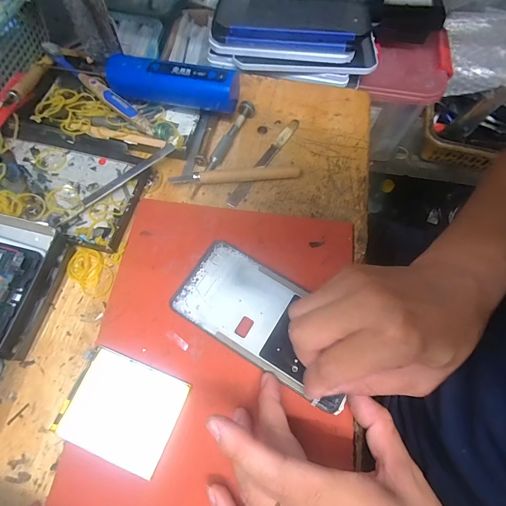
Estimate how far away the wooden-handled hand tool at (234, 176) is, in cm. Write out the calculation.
Opposite edges: (169, 180), (301, 171)
True size across the line of sight ≈ 13.2 cm
Size in the image = √((301 - 169)² + (180 - 171)²) = 132 px
Focal length ≈ 310 px
Depth = focal length · true size / size in the image = 310 · 13.2 / 132 = 31.0 cm
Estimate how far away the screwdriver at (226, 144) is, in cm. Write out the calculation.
Opposite edges: (249, 102), (192, 198)
True size across the line of sight ≈ 11.6 cm
Size in the image = √((249 - 192)² + (198 - 102)²) = 112 px
Depth = focal length · true size / size in the image = 310 · 11.6 / 112 = 32.1 cm
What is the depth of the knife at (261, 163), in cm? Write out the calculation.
Opposite edges: (298, 120), (229, 206)
True size across the line of sight ≈ 11.5 cm
Size in the image = √((298 - 229)² + (206 - 120)²) = 110 px
Depth = focal length · true size / size in the image = 310 · 11.5 / 110 = 32.4 cm
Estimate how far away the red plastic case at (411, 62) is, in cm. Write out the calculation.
Opposite edges: (361, 77), (451, 77)
True size across the line of sight ≈ 12.5 cm
Size in the image = 451 - 361 = 90 px
Depth = focal length · true size / size in the image = 310 · 12.5 / 90 = 43.1 cm
